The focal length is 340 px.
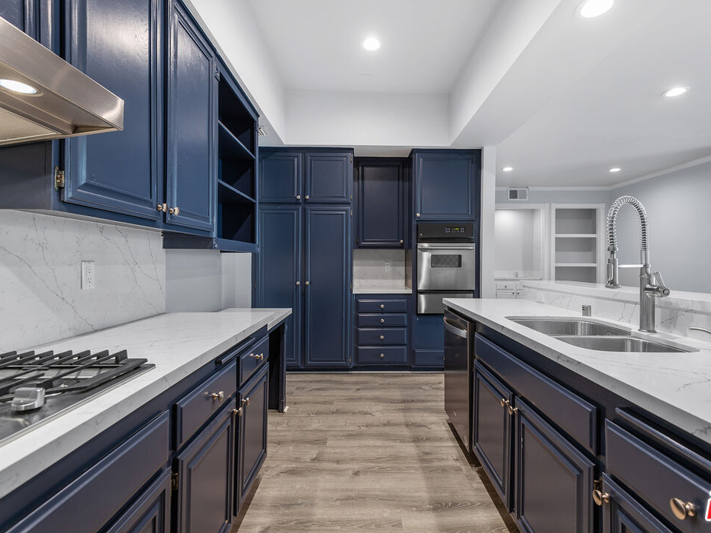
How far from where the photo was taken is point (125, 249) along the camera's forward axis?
168cm

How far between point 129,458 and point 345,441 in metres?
1.72

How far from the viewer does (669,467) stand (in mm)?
664

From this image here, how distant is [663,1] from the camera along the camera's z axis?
1.43 meters

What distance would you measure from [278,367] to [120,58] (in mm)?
2154

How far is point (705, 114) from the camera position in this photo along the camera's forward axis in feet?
10.8

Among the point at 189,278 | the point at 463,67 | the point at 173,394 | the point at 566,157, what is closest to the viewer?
the point at 173,394

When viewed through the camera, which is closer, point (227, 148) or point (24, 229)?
point (24, 229)

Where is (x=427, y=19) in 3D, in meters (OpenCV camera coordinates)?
(0.52, -1.76, 2.41)

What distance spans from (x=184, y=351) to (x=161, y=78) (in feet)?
3.69

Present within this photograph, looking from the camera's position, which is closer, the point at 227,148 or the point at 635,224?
the point at 227,148

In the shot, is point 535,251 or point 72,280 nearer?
point 72,280

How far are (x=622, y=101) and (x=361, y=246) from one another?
2859mm

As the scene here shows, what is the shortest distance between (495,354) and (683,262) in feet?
17.7

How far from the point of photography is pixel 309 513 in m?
1.64

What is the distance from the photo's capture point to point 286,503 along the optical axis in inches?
67.2

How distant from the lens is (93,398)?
0.73m

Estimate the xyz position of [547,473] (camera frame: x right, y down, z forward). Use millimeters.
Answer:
(662, 711, 1150)

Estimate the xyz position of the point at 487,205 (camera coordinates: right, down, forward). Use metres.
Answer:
(1.40, -0.65, 3.56)

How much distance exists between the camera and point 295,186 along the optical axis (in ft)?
11.8

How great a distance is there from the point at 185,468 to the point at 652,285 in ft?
5.96

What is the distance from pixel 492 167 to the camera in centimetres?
359

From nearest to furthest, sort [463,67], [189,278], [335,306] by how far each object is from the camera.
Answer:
[189,278], [463,67], [335,306]
